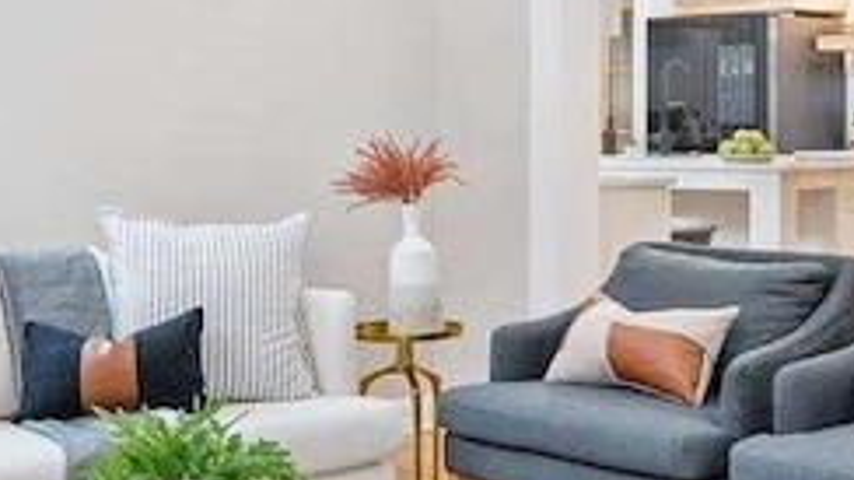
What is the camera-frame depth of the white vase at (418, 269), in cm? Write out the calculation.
Opposite edges: (415, 203), (414, 336)
True size across the view ≈ 38.4 cm
Size in pixels = √((415 − 414)² + (336 − 203)²) = 133 px
Focal length ≈ 1520 px
Distance = focal length × true size ÷ size in pixels = 1520 × 38.4 ÷ 133 = 438.9 cm
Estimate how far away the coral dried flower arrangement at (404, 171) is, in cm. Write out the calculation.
Opposite edges: (337, 176), (460, 181)
True size across the view ≈ 36.5 cm
Size in pixels = √((460 − 337)² + (181 − 176)²) = 123 px
Distance = focal length × true size ÷ size in pixels = 1520 × 36.5 ÷ 123 = 451.1 cm
